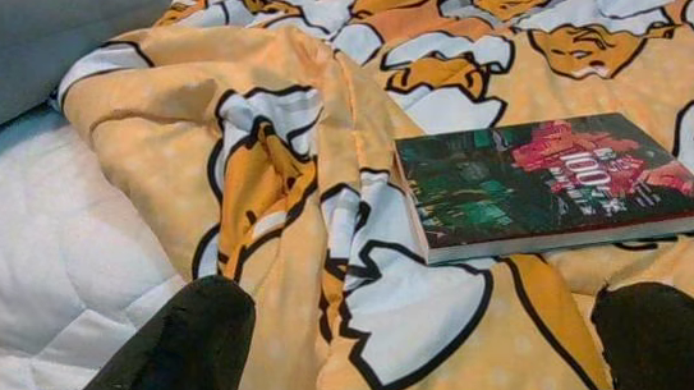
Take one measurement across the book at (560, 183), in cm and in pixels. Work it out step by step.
True span ~ 19.3 cm
Endpoints: (411, 202), (685, 168)
Span in the image = sqrt((685 - 411)**2 + (202 - 168)**2) = 276 px
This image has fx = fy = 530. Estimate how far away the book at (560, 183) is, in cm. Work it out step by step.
Distance from the camera = focal length * true span / span in the image = 530 * 19.3 / 276 = 37.1 cm
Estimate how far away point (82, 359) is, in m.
0.41
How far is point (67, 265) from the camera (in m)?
0.41
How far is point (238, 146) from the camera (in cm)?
37.2
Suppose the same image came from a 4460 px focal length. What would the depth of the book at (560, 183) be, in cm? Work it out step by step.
Distance from the camera = focal length * true span / span in the image = 4460 * 19.3 / 276 = 311.9 cm
